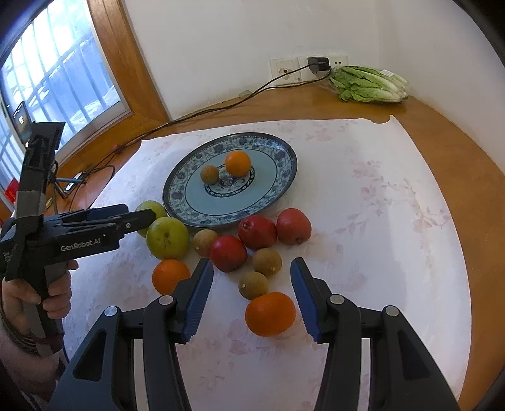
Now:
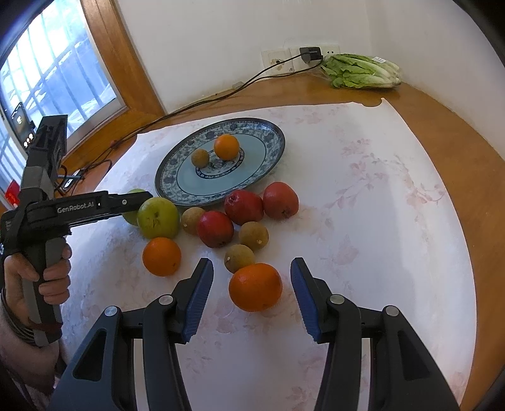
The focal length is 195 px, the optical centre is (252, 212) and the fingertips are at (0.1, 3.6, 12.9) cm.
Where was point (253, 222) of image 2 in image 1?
[267, 249]
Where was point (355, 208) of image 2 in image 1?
[365, 234]
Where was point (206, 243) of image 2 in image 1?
[219, 267]
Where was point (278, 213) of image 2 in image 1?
[292, 240]
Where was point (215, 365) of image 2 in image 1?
[228, 383]
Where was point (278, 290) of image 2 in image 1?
[291, 317]
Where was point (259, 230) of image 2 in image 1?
[273, 258]
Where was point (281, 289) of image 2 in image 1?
[294, 316]
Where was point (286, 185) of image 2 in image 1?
[300, 211]
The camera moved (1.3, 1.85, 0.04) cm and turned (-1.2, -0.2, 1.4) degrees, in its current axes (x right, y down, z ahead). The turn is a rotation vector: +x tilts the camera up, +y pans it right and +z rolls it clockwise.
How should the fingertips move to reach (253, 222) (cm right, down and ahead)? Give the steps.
In image 1: (267, 249)
Lens distortion: small
Corrected for the turn = (267, 249) rotated by (1.2, 0.2, -1.4) degrees = (268, 244)
Disparity in y = 244 - 222 = 22 px
Pixels from centre = 244 - 212 = 32 px
Depth = (focal length * move down - pixels from centre * move ahead) / disparity = (195 * 1.85 - 32 * 0.04) / 22 = (360.75 - 1.28) / 22 = 359.47 / 22 = 16.3 cm
Right of the camera = (x - centre x) * depth / focal length = (253 - 252) * 16.3 / 195 = 0.1 cm
Down from the camera = (y - centre y) * depth / focal length = (222 - 212) * 16.3 / 195 = 0.8 cm
Offset = (right, down, depth) - fingertips = (0.1, 0.8, 16.3) - (0.1, 3.6, 12.9) = (0.0, -2.8, 3.4) cm
Between the fingers? no
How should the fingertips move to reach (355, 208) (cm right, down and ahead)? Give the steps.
In image 1: (365, 234)
Lens distortion: too large to triangulate
Depth: about 16.0 cm
Right of the camera: about 9.3 cm
Down from the camera: about -0.4 cm
Offset = (right, down, depth) - fingertips = (9.3, -0.4, 16.0) - (0.1, 3.6, 12.9) = (9.2, -4.0, 3.1) cm
Between the fingers? no
